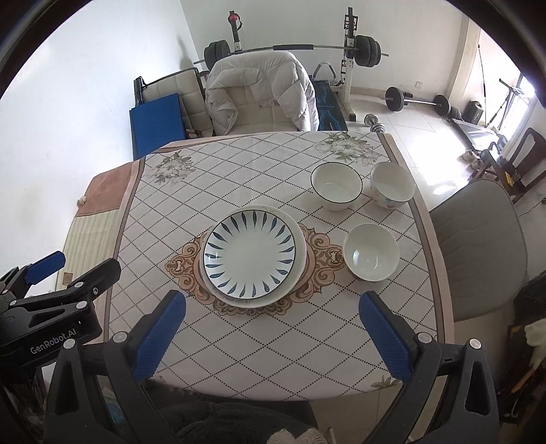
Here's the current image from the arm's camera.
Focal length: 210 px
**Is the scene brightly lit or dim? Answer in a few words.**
Brightly lit

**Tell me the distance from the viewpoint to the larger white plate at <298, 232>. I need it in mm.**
392 mm.

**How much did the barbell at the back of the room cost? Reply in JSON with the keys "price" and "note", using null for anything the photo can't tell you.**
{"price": null, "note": "The photo doesn't show what the barbell cost."}

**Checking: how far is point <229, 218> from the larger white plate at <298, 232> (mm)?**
147 mm.

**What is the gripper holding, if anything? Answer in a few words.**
Nothing, it's empty

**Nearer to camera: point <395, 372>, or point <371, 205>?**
Point <395, 372>.

